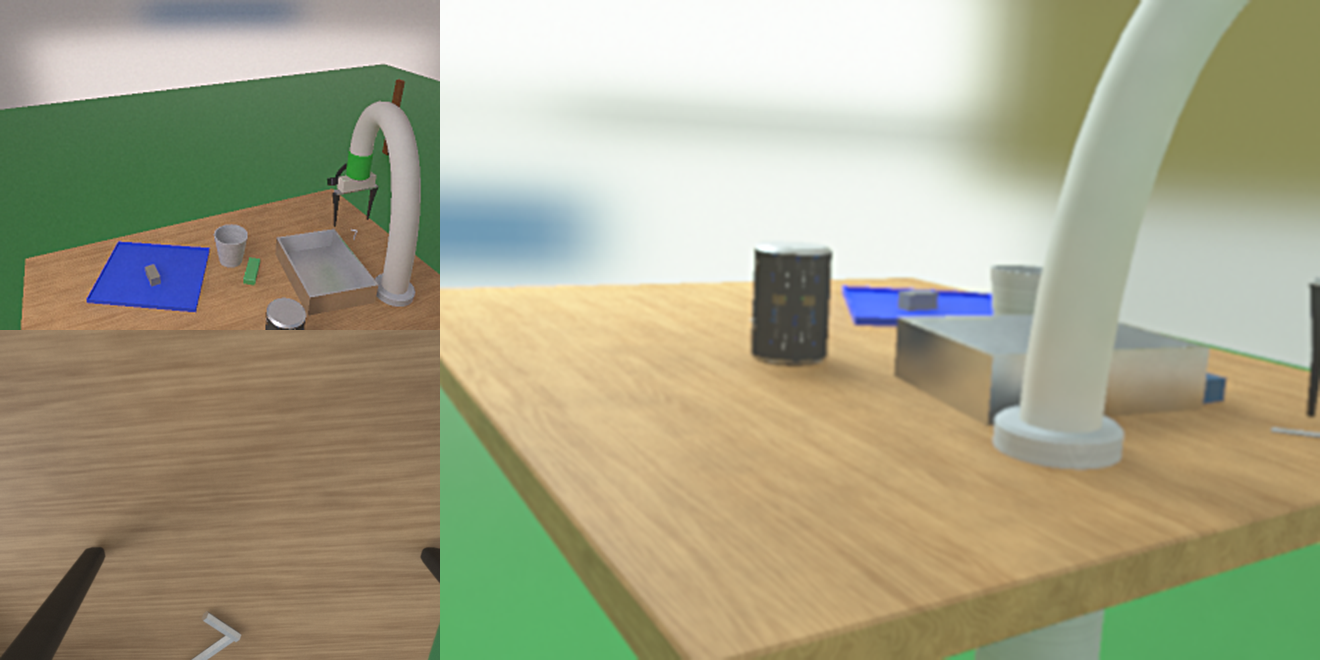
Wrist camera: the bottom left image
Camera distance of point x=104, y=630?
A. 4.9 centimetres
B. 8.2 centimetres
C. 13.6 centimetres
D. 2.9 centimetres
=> C
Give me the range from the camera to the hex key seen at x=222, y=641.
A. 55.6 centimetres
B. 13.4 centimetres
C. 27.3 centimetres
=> B
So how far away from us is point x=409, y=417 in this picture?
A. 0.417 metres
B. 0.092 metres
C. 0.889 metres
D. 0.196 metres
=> B
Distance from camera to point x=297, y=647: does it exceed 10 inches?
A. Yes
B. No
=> B
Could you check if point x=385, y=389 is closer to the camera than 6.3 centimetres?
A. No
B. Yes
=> A
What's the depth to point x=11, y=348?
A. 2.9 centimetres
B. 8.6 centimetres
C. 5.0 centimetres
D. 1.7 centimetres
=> B
